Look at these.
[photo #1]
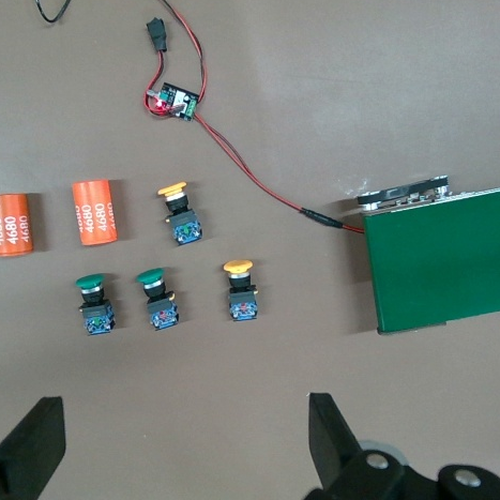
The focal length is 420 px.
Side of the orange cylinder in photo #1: left.
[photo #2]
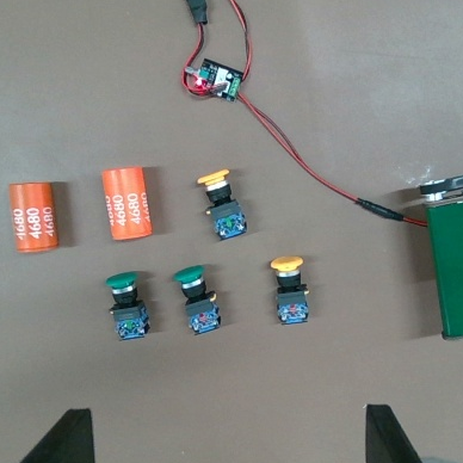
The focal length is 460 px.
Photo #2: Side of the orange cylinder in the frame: left.
